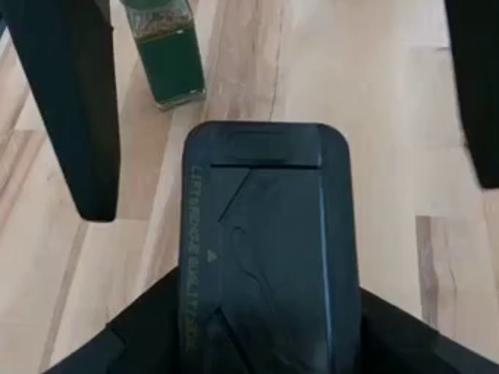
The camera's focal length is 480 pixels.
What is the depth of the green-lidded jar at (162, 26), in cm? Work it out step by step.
True size ≈ 4.1 cm
Endpoints: (134, 36), (193, 17)
Apparent size = sqrt((193 - 134)^2 + (36 - 17)^2) = 62 px
Distance = focal length * true size / apparent size = 480 * 4.1 / 62 = 31.7 cm
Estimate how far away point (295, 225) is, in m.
0.084
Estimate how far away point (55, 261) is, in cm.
33.0
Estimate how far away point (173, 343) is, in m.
0.075
